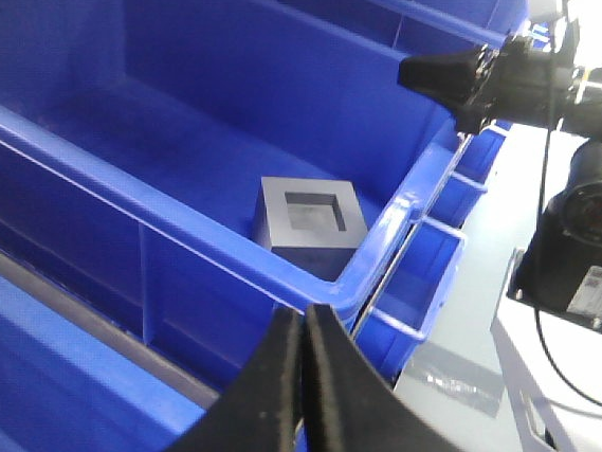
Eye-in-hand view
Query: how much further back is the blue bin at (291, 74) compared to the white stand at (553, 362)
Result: 158 mm.
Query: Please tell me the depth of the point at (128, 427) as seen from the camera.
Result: 252 mm.
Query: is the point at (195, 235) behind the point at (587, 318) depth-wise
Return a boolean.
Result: False
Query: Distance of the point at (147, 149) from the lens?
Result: 604 mm.
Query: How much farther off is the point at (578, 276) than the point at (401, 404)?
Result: 340 mm.
